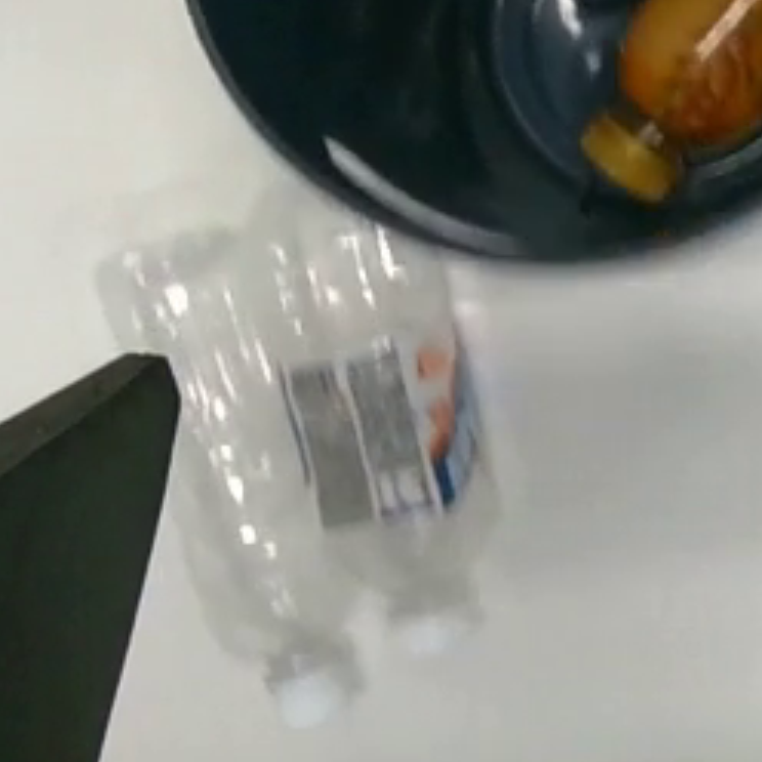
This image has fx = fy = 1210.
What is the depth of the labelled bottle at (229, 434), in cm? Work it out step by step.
Physical size ≈ 22.4 cm
Endpoints: (170, 242), (318, 723)
Apparent size = sqrt((318 - 170)^2 + (723 - 242)^2) = 503 px
Depth = focal length * physical size / apparent size = 1210 * 22.4 / 503 = 53.9 cm
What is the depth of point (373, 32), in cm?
40.2
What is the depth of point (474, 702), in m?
0.52
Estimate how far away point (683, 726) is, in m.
0.50
